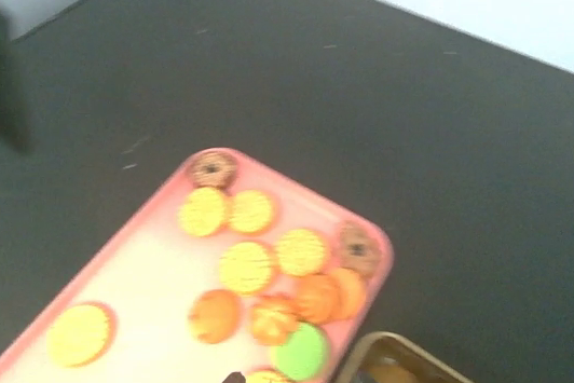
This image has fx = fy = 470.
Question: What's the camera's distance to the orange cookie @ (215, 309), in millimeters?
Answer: It's about 385 mm away.

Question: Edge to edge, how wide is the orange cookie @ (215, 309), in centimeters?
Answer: Best guess: 4.3 cm.

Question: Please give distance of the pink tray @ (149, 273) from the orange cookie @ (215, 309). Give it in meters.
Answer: Estimated: 0.071 m.

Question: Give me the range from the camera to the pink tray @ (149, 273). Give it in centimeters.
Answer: Roughly 41.1 cm from the viewpoint.

